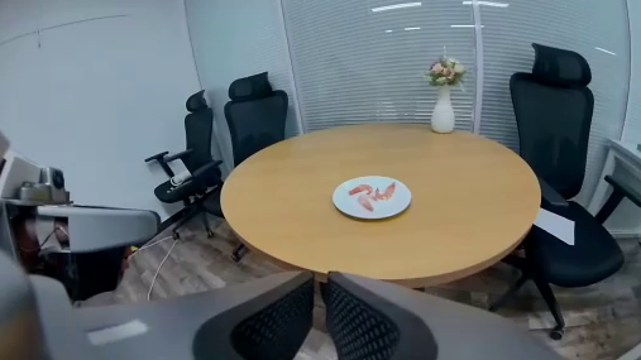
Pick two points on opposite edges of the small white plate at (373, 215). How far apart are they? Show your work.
Actual span ≈ 15.1 cm
Edge pixels: (333, 197), (411, 197)
Apparent span = 411 − 333 = 78 px
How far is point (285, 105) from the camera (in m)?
1.205
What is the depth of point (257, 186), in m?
0.496
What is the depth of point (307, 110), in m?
1.241
